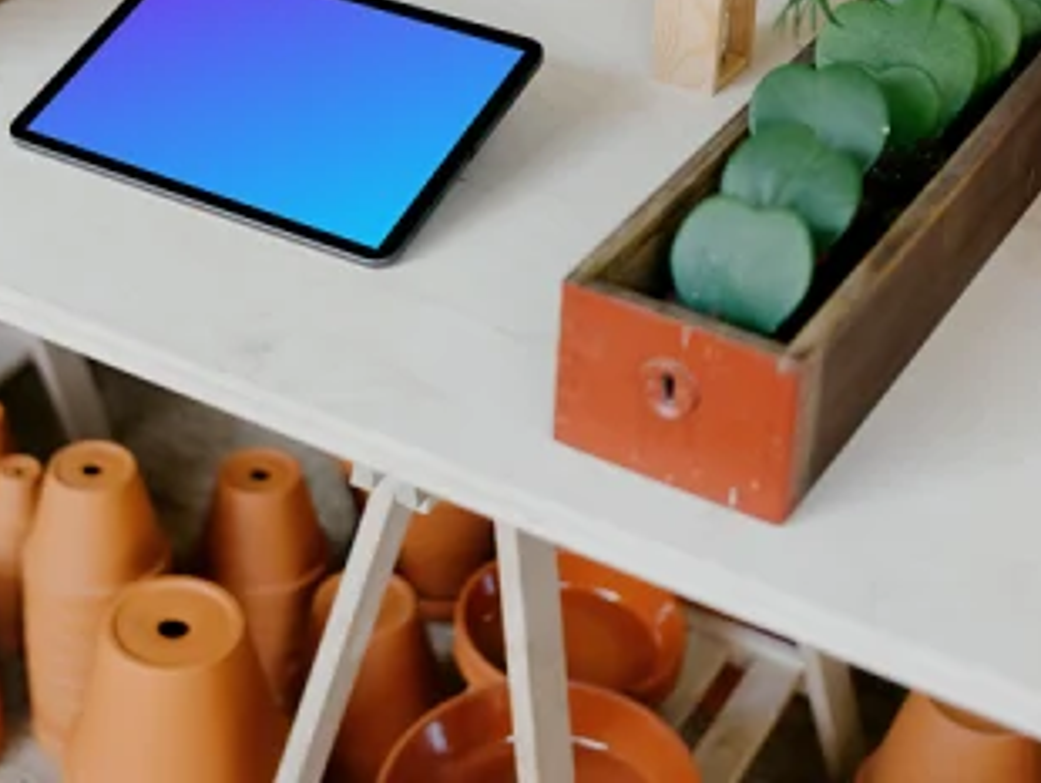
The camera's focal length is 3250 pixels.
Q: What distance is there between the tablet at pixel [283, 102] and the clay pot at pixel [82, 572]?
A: A string stretched from the tablet at pixel [283, 102] to the clay pot at pixel [82, 572] would measure 49 cm.
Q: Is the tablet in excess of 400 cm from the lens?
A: no
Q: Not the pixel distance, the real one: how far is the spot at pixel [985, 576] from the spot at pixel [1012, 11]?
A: A string stretched from the spot at pixel [985, 576] to the spot at pixel [1012, 11] would measure 32 cm.
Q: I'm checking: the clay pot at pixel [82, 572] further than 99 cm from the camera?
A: yes
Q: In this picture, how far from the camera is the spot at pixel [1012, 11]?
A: The estimated depth of the spot at pixel [1012, 11] from the camera is 159 cm.
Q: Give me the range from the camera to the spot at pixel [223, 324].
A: The distance from the camera to the spot at pixel [223, 324] is 155 cm.
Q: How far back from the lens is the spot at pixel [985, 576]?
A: The spot at pixel [985, 576] lies at roughly 141 cm from the camera.
